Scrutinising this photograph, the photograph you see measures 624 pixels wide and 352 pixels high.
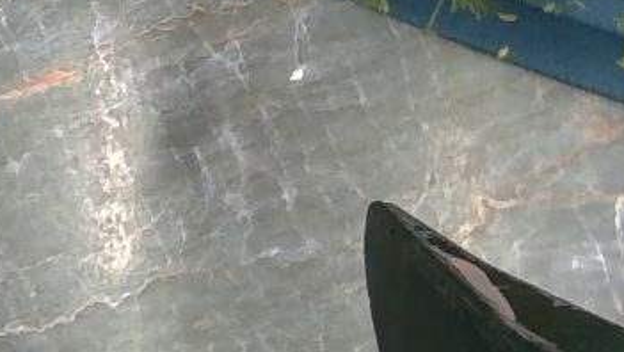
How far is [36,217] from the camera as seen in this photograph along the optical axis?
27.3 centimetres

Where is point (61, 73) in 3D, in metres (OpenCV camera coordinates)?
(-0.091, -0.037, 0.266)

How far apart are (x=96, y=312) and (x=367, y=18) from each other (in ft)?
0.477

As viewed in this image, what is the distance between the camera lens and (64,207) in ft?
0.898

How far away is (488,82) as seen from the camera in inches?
11.08

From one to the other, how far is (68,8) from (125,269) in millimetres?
98

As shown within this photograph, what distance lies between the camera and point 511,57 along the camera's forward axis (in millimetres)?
274

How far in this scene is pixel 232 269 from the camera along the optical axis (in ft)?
0.930

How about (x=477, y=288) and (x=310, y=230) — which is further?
(x=310, y=230)

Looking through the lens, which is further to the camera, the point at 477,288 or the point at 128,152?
the point at 128,152

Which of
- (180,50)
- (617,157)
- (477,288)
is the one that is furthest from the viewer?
(617,157)

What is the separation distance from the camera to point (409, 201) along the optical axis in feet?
0.937

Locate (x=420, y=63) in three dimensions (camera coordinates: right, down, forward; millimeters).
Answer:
(37, -40, 278)

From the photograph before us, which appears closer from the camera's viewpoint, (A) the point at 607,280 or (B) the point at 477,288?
(B) the point at 477,288

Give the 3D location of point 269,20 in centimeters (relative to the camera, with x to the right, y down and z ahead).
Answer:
(-1.6, -5.5, 27.1)

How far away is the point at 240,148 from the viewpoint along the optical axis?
0.908 ft

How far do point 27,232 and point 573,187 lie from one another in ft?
0.647

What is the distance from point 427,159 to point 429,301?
0.569ft

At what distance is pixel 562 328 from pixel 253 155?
193 mm

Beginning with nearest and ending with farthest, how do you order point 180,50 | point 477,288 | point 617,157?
point 477,288
point 180,50
point 617,157

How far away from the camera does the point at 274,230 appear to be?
283 millimetres

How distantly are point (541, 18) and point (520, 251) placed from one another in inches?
3.25

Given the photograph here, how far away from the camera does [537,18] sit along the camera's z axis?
274 mm
